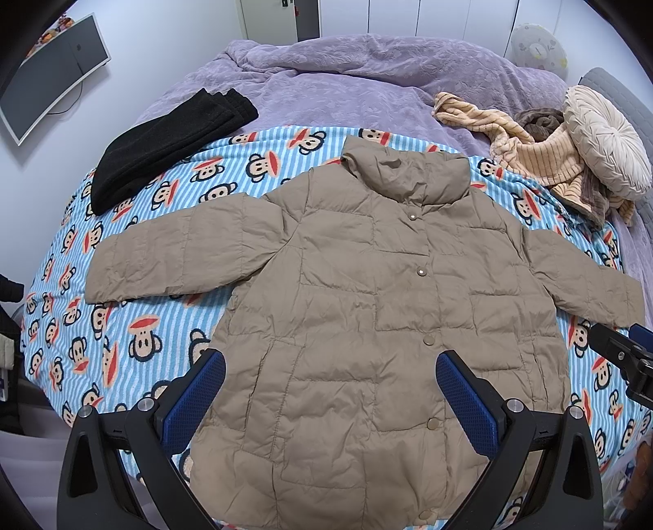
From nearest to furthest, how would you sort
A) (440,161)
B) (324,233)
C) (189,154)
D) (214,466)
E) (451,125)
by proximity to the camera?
(214,466) → (324,233) → (440,161) → (189,154) → (451,125)

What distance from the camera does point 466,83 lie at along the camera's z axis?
497 mm

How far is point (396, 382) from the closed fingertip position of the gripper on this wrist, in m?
0.168

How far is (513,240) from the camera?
0.360 meters

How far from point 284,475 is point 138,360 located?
0.915 feet

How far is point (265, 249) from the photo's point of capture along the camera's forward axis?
1.135 ft

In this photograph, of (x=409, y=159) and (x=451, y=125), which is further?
(x=451, y=125)

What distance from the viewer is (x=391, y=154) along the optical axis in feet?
1.323

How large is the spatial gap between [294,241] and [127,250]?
0.330m

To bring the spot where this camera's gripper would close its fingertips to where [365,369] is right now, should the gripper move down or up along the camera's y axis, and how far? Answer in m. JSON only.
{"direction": "down", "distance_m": 0.066}

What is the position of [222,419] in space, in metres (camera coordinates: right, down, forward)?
(-0.130, 0.172, 0.254)

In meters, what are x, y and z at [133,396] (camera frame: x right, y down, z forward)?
(-0.299, 0.181, 0.268)

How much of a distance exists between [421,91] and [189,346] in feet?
2.918

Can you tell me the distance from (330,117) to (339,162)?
0.189m

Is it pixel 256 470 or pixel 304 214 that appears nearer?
pixel 256 470

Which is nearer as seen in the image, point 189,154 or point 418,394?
point 418,394

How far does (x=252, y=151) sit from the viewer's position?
1.534 feet

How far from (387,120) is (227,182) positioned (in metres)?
0.411

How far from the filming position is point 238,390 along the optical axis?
10.43 inches

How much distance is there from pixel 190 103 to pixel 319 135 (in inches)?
17.63

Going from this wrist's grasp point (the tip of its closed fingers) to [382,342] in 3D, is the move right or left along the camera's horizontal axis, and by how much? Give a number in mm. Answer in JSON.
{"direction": "right", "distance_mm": 64}

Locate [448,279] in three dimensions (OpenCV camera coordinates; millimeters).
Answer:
(174, 1, 338)

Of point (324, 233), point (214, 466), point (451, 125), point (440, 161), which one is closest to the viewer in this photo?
point (214, 466)

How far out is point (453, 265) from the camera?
35.0 centimetres

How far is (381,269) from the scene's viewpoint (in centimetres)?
34.5

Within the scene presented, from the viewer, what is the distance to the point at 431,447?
0.224 meters

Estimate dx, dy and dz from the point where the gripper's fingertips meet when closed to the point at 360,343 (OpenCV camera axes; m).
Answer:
(0.037, 0.041, 0.153)
